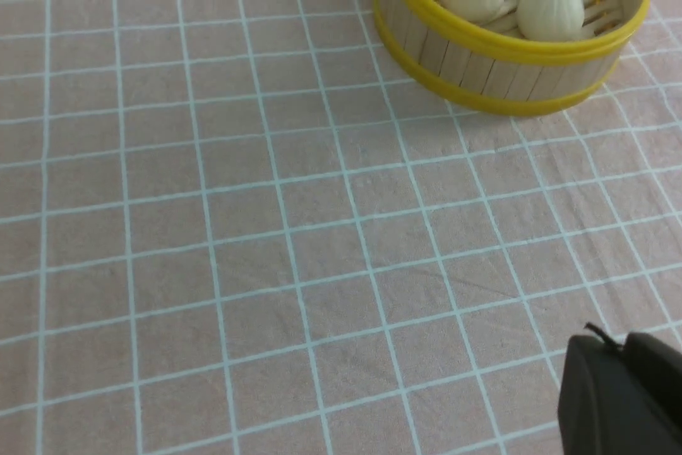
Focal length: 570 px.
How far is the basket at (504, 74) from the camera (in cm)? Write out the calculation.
Physical span ~ 17.6 cm
Opposite edges: (394, 58), (617, 58)
Span in the image = 617 - 394 = 223 px
Depth = focal length * physical span / span in the image = 570 * 17.6 / 223 = 45.0 cm
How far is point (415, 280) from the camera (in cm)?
37.5
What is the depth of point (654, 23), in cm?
55.2
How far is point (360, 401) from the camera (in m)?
0.330
